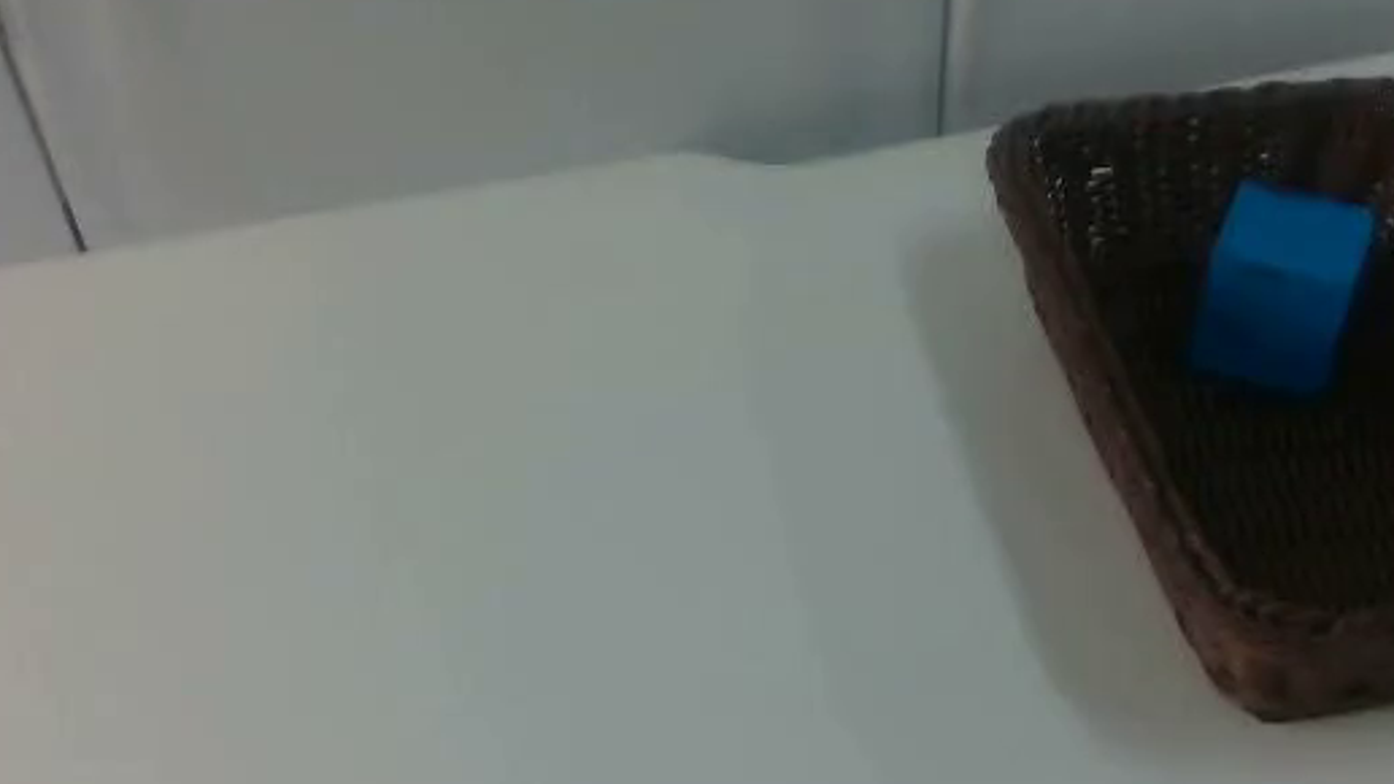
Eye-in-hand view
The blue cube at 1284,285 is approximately 50 millimetres in width.
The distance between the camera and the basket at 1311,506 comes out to 583 millimetres.
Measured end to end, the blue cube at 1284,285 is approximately 71 millimetres.
